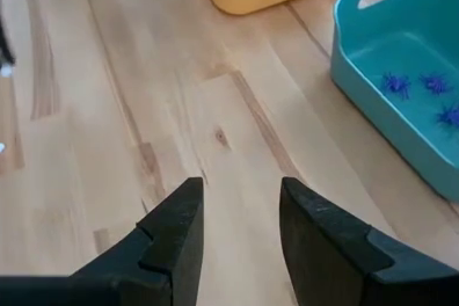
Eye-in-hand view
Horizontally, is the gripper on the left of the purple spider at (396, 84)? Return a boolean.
True
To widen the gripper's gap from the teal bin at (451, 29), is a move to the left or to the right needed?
left
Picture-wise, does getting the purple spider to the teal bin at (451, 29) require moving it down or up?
up
